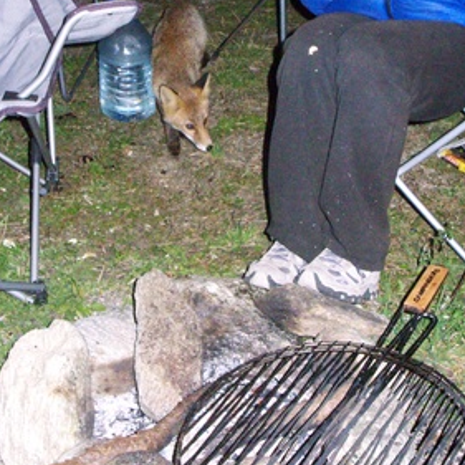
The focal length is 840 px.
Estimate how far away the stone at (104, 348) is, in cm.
219.3
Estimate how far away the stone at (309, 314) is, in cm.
240.2
